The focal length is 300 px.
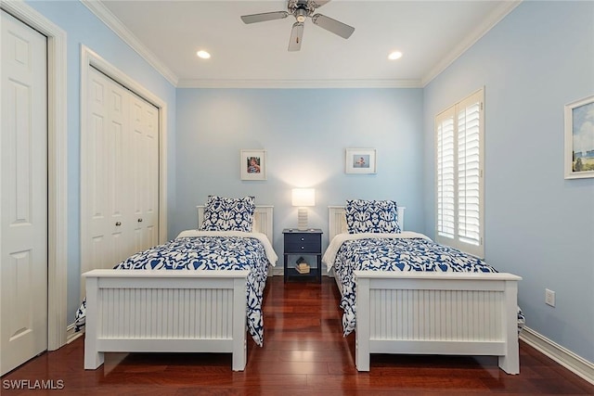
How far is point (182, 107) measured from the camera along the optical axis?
429cm

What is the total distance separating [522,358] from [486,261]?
966 mm

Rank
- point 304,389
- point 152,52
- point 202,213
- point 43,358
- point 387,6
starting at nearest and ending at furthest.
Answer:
1. point 304,389
2. point 43,358
3. point 387,6
4. point 152,52
5. point 202,213

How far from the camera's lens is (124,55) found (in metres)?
3.03

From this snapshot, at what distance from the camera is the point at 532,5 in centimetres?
226

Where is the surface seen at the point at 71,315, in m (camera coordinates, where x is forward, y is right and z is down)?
(2.34, -1.77, 0.93)

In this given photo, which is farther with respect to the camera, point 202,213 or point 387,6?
point 202,213

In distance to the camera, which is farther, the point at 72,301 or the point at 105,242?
the point at 105,242

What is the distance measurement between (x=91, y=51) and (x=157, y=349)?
2453 millimetres

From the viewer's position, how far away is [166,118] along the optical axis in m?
3.98

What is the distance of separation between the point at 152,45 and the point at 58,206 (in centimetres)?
205

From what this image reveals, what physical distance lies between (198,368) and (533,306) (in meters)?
2.49

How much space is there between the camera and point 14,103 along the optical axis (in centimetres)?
190

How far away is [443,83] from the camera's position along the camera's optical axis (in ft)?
12.1

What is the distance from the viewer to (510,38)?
2502mm

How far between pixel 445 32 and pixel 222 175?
3.18 m

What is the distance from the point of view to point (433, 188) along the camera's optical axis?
394cm

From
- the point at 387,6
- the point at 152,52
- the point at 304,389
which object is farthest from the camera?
the point at 152,52

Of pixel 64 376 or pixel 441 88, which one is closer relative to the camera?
pixel 64 376

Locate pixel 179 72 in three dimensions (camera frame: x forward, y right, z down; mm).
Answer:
(4000, -1577, -1683)

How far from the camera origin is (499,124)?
266 centimetres

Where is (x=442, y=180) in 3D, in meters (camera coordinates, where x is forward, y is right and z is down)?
(3.70, 1.81, -0.22)

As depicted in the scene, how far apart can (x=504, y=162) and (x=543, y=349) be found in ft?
4.82
